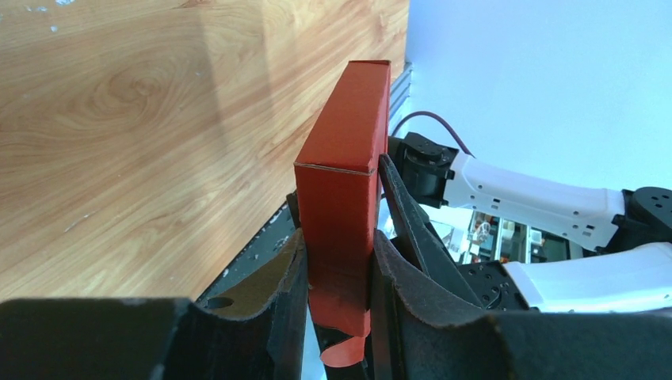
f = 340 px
Q: Find the depth of pixel (508, 123). Measure in cm. No need to be exact. Reply in plain English.
A: From the viewpoint of this photo, pixel (508, 123) is 72 cm away.
Q: Find the depth of pixel (356, 260). Measure in cm. No need to be exact. Reply in plain English.
A: From the viewpoint of this photo, pixel (356, 260) is 12 cm away.
Q: Find the depth of pixel (528, 67). Measure in cm. No need to be exact. Reply in plain English.
A: From the viewpoint of this photo, pixel (528, 67) is 65 cm away.
Q: Find the depth of pixel (281, 237). Measure in cm. No need to be exact. Reply in plain English.
A: From the viewpoint of this photo, pixel (281, 237) is 38 cm away.
Q: Find the depth of pixel (549, 116). Measure in cm. No need to be exact. Reply in plain English.
A: From the viewpoint of this photo, pixel (549, 116) is 68 cm away.
Q: Find the depth of pixel (491, 114). Measure in cm. No need to be exact. Reply in plain English.
A: From the viewpoint of this photo, pixel (491, 114) is 73 cm away.
